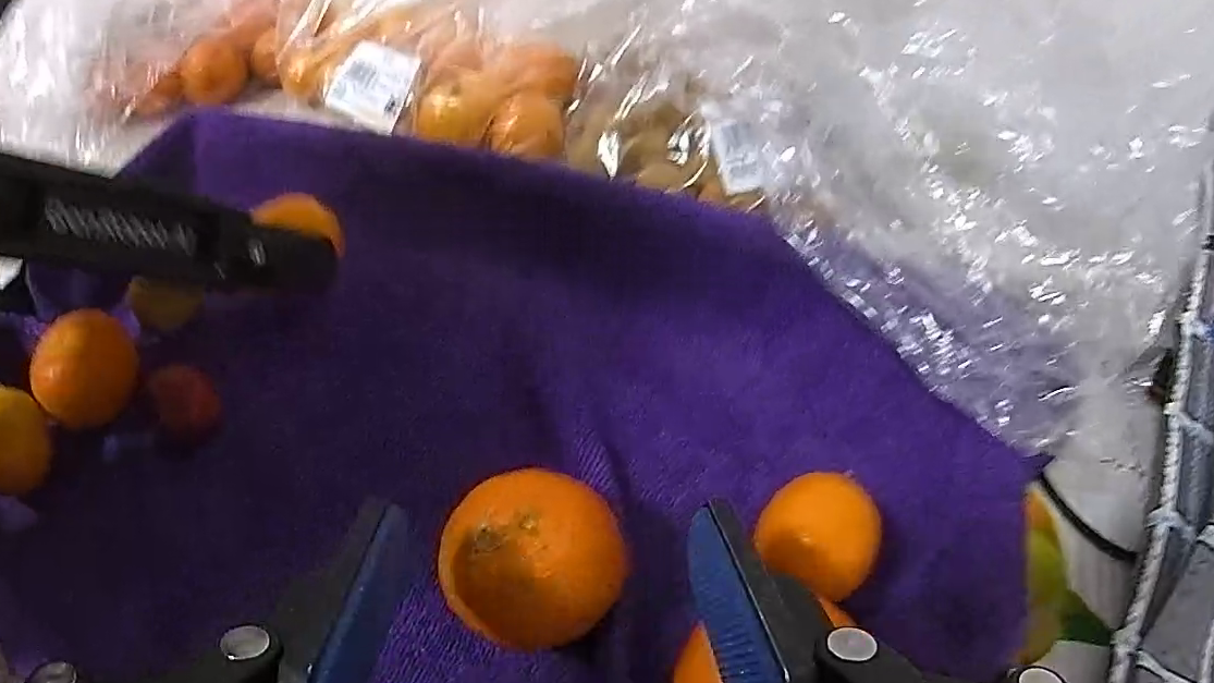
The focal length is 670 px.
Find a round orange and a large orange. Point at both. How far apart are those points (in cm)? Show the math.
Round orange: pixel (84, 365), depth ≈ 17.2 cm
Large orange: pixel (531, 552), depth ≈ 13.4 cm
Difference across the image ≈ 14.5 cm
Depth difference = 17.2 - 13.4 = 3.8 cm
Straight-line distance = sqrt(difference across the image^2 + depth difference^2) = sqrt(14.5^2 + 3.8^2) = 15.0 cm
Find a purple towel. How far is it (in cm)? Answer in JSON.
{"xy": [646, 345], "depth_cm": 20.9}
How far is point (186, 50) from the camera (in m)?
0.31
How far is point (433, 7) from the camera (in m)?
0.30
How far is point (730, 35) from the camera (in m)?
0.23
